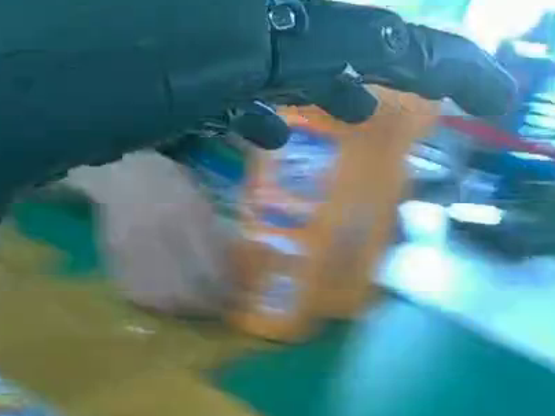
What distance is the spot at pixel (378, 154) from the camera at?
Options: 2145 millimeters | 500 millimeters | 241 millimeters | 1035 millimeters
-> 500 millimeters
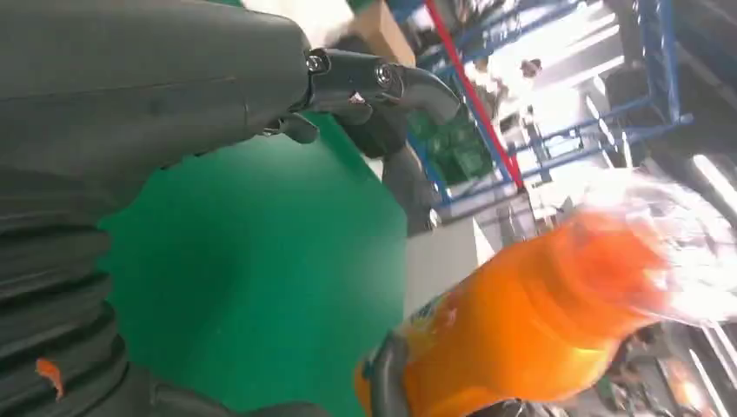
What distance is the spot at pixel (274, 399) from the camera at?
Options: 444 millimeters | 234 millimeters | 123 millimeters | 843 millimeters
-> 444 millimeters
